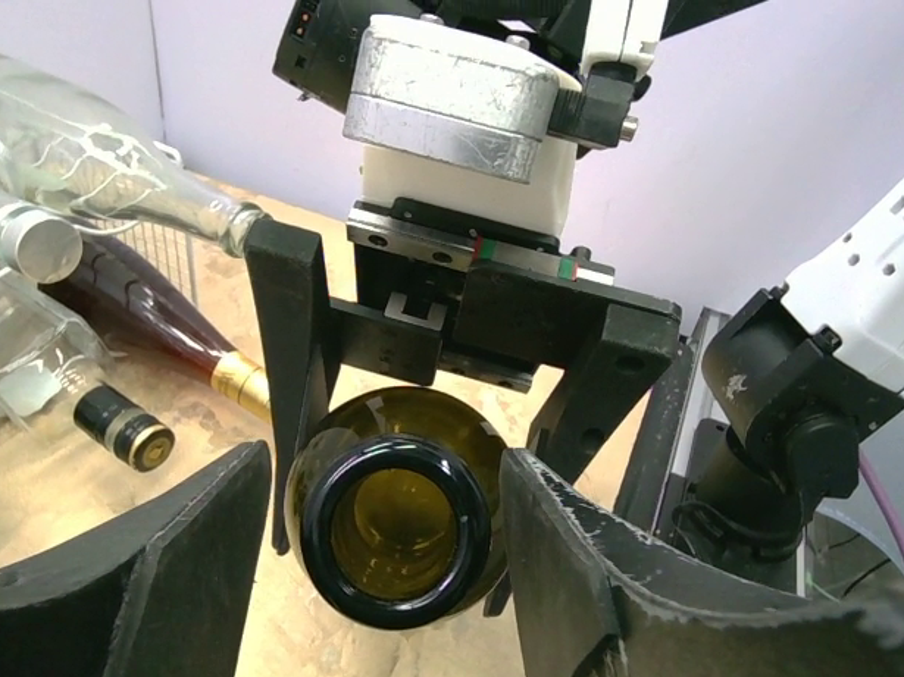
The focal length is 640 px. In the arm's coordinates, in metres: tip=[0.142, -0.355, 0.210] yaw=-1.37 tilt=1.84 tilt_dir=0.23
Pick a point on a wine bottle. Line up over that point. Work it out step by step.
Wine bottle: at (119, 292)
Going straight down, the gripper lands: below the picture
Offset right in the picture: about -0.188 m
Offset up in the picture: about 0.283 m
Picture right, in the arm's axes = (cos(yaw), sin(yaw)) = (cos(-1.37), sin(-1.37)) = (0.199, -0.980)
Picture up, in the arm's axes = (-sin(yaw), cos(yaw)) = (0.980, 0.199)
Move = offset right * picture right + offset up * picture up = -0.188 * (0.199, -0.980) + 0.283 * (0.980, 0.199) = (0.240, 0.241) m
Goal = tip + move = (0.142, -0.355) + (0.240, 0.241) = (0.382, -0.114) m
Length of the move = sqrt(0.240^2 + 0.241^2) = 0.340 m
Lined up before moving (within 0.02 m)? 0.340 >= 0.02, so no
